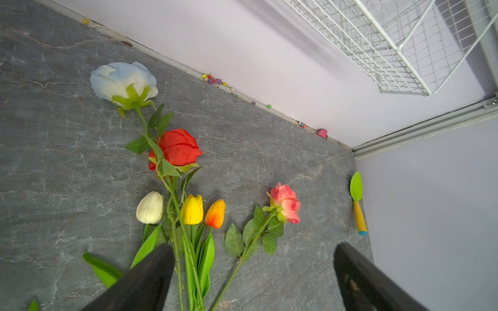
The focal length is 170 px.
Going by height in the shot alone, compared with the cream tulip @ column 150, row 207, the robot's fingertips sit lower.
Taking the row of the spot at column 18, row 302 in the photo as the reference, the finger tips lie above it.
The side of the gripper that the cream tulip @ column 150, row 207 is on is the left.
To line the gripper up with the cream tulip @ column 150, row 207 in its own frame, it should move 14.6 centimetres to the left and 9.2 centimetres down.
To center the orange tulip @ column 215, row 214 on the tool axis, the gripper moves 6.1 centimetres to the left and 13.7 centimetres down.
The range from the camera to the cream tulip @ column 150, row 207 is 25.2 centimetres.
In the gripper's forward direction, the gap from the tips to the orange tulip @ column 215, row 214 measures 16.3 centimetres.
